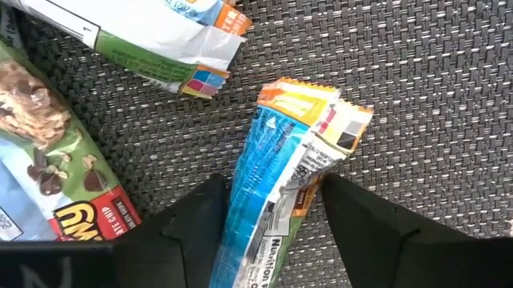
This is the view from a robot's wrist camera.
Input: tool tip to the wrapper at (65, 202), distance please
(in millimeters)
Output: 78 mm
